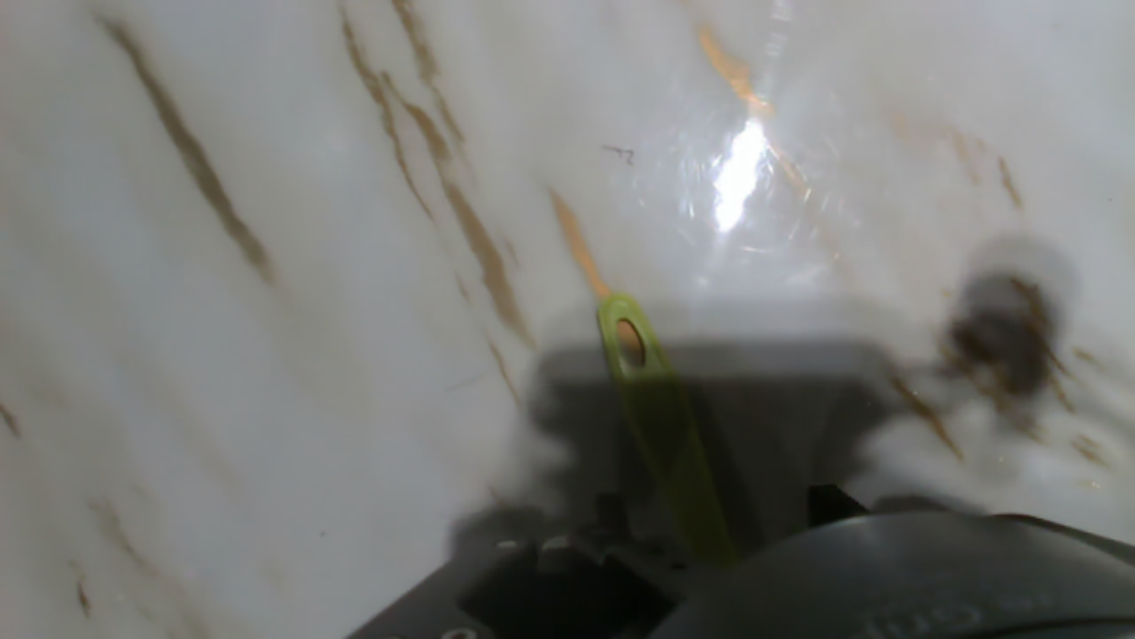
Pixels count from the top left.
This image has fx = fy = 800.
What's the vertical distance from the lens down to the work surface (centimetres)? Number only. 21.9
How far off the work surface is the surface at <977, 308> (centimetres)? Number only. 0.0
